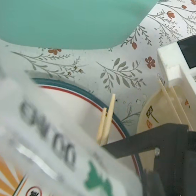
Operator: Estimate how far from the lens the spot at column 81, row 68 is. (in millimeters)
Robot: 278 mm
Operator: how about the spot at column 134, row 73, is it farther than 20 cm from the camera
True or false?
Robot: true
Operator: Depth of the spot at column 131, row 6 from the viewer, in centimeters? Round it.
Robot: 20 cm
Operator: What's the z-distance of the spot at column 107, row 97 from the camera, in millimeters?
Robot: 274 mm
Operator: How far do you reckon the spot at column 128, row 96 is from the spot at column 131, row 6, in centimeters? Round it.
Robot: 11 cm
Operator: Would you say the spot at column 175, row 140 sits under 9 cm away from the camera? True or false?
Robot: false
